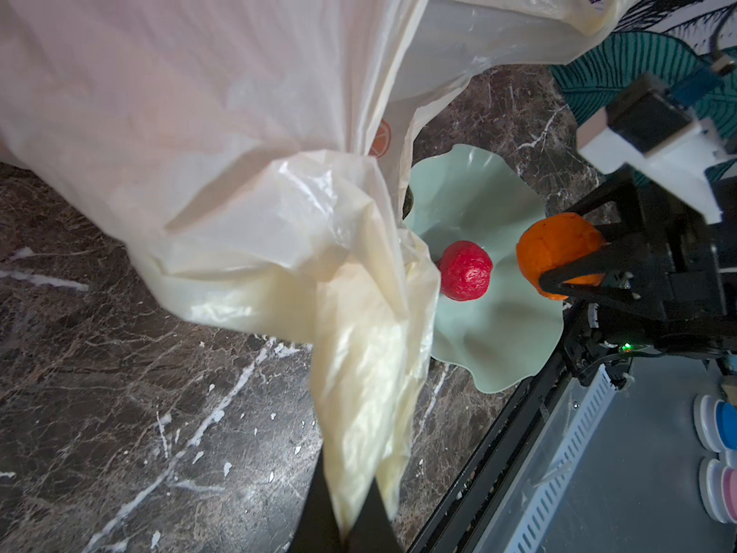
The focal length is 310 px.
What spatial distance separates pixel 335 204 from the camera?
6.8 centimetres

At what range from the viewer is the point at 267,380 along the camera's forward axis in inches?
9.79

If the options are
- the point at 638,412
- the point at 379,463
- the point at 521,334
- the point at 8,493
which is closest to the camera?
the point at 379,463

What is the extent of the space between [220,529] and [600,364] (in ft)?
1.637

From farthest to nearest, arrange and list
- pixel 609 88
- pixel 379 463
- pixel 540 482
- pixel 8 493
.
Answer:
1. pixel 609 88
2. pixel 540 482
3. pixel 8 493
4. pixel 379 463

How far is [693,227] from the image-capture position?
20.3cm

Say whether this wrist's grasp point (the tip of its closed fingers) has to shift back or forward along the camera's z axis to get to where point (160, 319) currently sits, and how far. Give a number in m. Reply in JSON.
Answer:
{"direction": "forward", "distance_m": 0.121}

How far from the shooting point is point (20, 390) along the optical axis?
6.87 inches

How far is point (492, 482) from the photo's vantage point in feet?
1.149

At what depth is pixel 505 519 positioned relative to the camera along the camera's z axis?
347 mm

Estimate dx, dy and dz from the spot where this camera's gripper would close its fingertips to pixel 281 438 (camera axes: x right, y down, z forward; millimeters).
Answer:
(-63, 74, 151)

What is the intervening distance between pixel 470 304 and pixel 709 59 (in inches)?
20.99

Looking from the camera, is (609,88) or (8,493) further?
(609,88)

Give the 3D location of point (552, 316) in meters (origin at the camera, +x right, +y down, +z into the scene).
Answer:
(0.195, 0.040, 0.351)

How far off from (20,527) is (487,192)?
0.451 metres

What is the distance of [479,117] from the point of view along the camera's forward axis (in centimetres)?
44.8

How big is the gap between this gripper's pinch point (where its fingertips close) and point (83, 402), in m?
0.203

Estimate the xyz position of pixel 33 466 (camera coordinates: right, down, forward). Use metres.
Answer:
(-0.202, 0.108, 0.173)

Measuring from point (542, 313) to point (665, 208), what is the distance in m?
0.161

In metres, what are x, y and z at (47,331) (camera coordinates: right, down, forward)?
(-0.209, 0.034, 0.185)

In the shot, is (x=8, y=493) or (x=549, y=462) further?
(x=549, y=462)

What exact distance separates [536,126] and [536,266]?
1.167 feet

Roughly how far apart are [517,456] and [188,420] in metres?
0.351

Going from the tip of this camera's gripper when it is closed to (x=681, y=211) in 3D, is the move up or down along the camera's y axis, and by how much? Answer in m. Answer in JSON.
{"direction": "up", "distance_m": 0.086}

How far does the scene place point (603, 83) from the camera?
59.1 centimetres

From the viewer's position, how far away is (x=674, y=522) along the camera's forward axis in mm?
506
